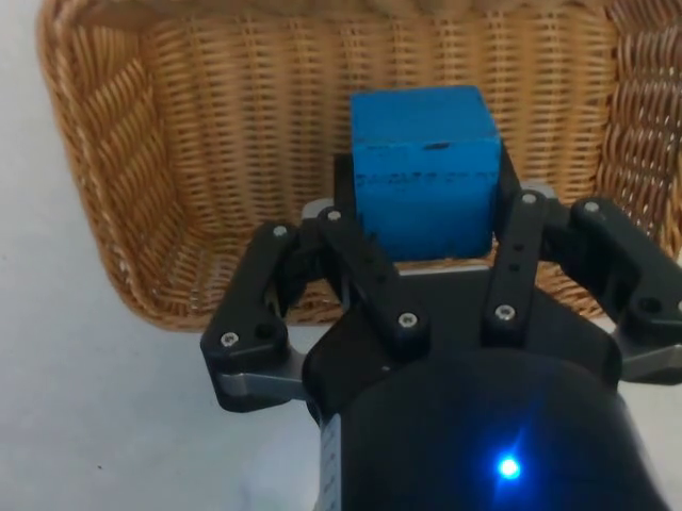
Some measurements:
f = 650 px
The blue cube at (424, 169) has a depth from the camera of 195 mm.
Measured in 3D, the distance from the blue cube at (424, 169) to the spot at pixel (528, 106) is 177 mm.
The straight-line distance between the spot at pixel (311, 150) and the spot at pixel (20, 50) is 155 mm.
